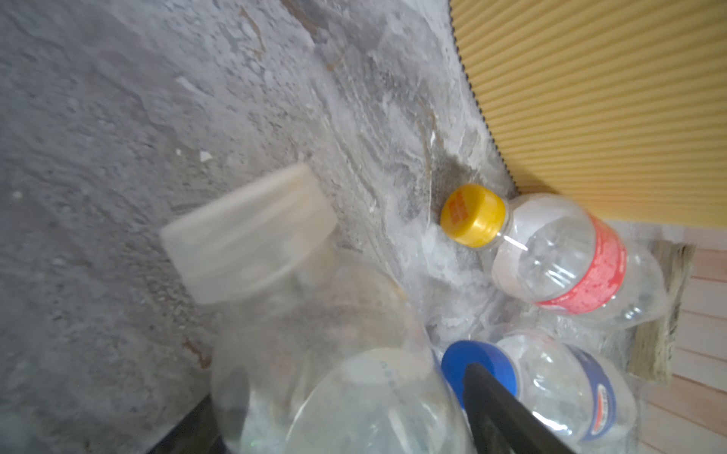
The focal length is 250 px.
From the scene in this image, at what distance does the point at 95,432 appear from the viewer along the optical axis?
0.261ft

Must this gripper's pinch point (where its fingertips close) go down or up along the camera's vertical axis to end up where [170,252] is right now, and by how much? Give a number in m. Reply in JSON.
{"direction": "up", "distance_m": 0.045}

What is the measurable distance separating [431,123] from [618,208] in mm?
121

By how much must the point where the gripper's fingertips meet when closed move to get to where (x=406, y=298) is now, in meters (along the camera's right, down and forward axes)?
(0.028, -0.018, 0.045)

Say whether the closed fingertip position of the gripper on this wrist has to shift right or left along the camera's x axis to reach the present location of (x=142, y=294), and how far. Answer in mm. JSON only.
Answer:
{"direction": "left", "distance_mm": 68}

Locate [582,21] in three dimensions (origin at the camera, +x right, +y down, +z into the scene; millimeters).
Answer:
(89, -78, 101)

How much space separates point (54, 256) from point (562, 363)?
218 millimetres

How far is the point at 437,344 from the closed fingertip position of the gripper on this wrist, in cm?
8.2

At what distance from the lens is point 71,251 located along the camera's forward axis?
0.07 metres

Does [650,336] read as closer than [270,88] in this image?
No

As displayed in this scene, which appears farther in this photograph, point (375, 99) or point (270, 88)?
point (375, 99)

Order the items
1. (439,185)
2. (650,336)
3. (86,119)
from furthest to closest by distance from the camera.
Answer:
(650,336) > (439,185) > (86,119)

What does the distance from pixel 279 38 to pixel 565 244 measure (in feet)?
0.53

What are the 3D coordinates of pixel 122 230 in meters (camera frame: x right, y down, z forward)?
(-0.073, -0.001, 0.079)

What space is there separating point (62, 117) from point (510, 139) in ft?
0.65

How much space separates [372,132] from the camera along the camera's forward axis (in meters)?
0.12

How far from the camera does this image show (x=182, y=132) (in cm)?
8.5

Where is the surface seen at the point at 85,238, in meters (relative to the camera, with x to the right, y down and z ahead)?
(-0.080, 0.001, 0.075)

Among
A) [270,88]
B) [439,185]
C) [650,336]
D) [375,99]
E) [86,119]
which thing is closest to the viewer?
[86,119]

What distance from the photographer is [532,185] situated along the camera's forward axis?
17.4 cm

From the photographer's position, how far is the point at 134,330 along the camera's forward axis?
0.271ft

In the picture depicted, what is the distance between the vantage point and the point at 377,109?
0.398ft

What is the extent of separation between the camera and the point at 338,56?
4.31 inches

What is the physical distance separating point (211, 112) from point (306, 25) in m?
0.05

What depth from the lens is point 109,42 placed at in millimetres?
74

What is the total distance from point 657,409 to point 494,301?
2.117ft
